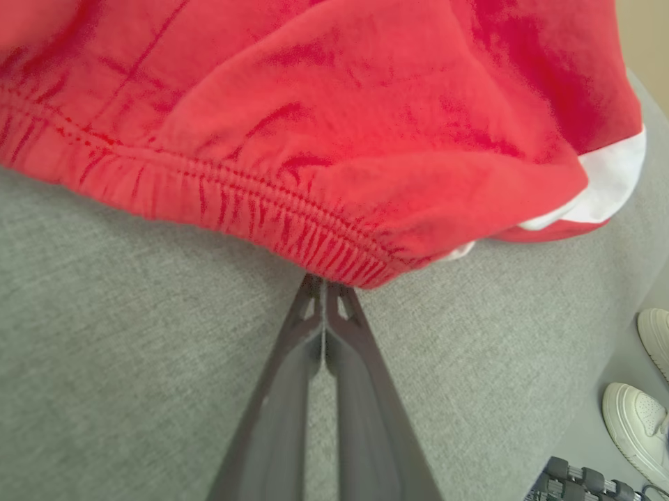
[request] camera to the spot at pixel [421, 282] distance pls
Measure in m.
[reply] approx. 0.138 m
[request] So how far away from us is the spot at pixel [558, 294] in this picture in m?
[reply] approx. 0.180 m
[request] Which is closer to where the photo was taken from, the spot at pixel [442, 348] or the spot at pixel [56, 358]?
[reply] the spot at pixel [56, 358]
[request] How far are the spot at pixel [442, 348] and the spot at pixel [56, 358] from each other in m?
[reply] approx. 0.124 m
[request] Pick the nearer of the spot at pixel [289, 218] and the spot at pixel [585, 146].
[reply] the spot at pixel [289, 218]
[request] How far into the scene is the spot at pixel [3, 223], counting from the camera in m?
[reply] approx. 0.085 m
